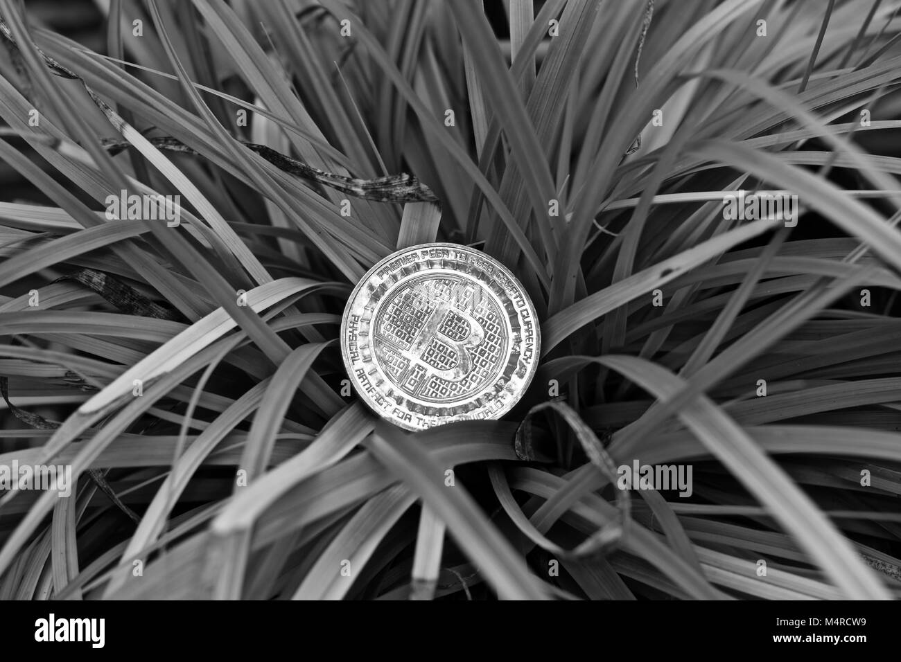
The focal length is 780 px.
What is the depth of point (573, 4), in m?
0.16
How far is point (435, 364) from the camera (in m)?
0.16
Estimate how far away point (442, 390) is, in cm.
15.7
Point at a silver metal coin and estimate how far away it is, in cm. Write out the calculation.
Position in the image: (440, 337)
Edge pixels: (341, 335), (539, 338)
Apparent size = sqrt((539 - 341)^2 + (338 - 335)^2) = 198 px
Physical size ≈ 4.0 cm
Depth = focal length * physical size / apparent size = 780 * 4.0 / 198 = 15.8 cm
